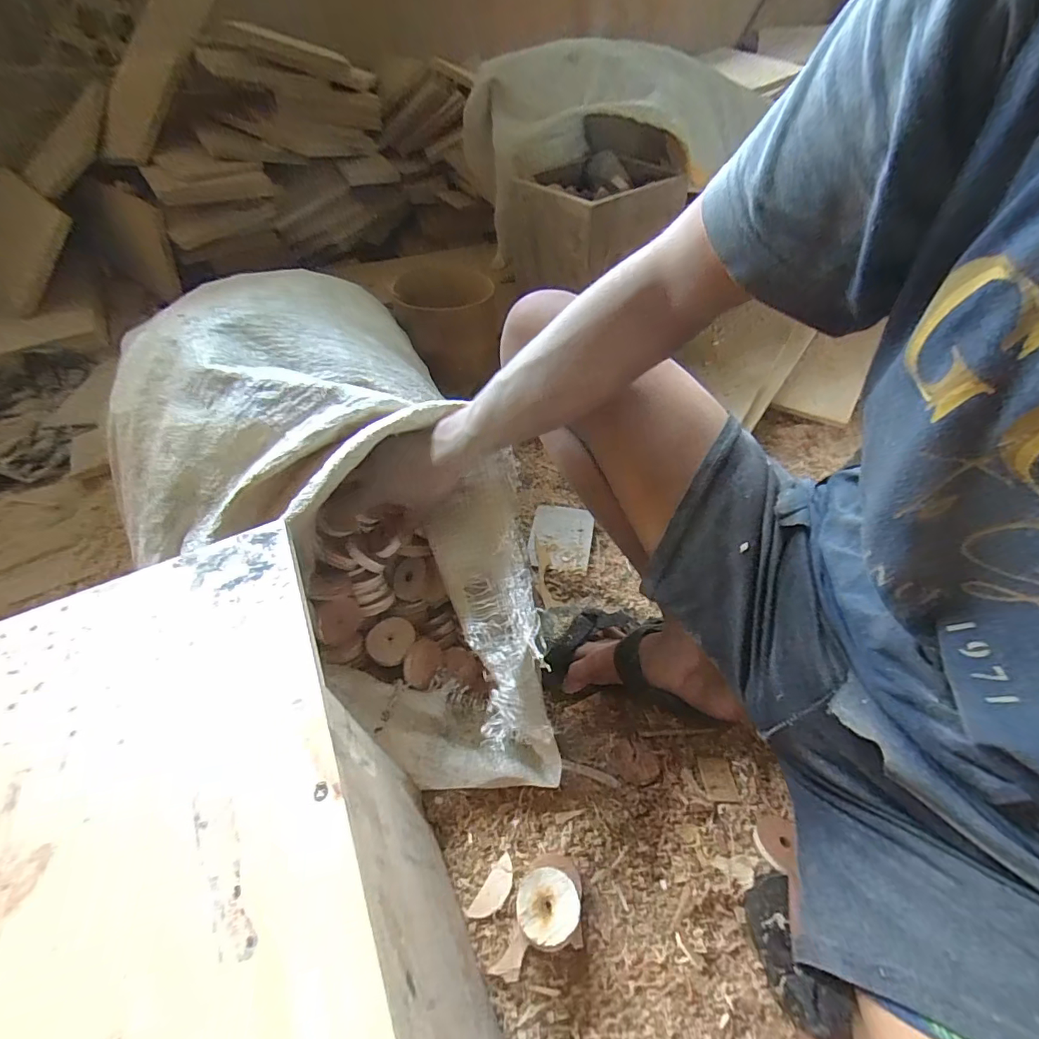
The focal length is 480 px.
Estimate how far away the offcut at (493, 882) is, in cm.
44.5
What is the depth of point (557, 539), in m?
0.699
